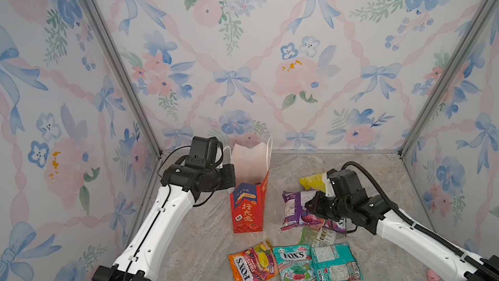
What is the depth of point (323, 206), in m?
0.723
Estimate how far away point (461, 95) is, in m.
0.909
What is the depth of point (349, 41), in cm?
88.9
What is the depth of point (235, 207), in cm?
83.7
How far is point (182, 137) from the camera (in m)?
1.205
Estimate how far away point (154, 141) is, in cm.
120.1
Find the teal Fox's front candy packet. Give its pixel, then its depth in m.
(296, 266), 0.858 m
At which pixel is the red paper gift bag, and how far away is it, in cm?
(248, 196), 82.0 cm
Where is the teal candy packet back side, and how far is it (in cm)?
(332, 263), 86.4 cm
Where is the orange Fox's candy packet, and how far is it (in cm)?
(253, 267), 85.3 cm
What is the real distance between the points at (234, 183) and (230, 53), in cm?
51.2
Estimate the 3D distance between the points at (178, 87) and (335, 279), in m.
0.908
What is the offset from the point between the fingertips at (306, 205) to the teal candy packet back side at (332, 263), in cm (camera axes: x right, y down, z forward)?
9.2, 19.9, 3.5
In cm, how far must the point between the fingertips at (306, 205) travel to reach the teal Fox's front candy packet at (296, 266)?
21.0
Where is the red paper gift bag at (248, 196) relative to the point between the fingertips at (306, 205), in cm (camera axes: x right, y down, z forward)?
-18.7, -2.8, -0.8
